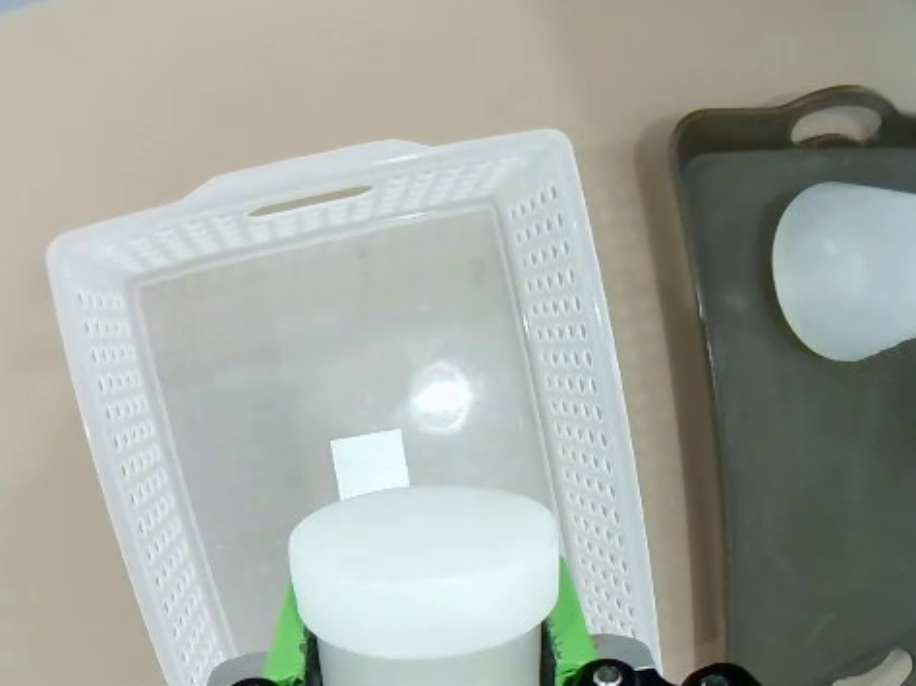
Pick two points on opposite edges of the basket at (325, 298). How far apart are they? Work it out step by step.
Actual size ~ 21.0 cm
Edge pixels: (99, 471), (619, 382)
Size in the image = sqrt((619 - 99)**2 + (471 - 382)**2) = 528 px
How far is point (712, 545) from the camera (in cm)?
37.6
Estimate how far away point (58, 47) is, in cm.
30.0
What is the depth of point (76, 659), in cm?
33.0
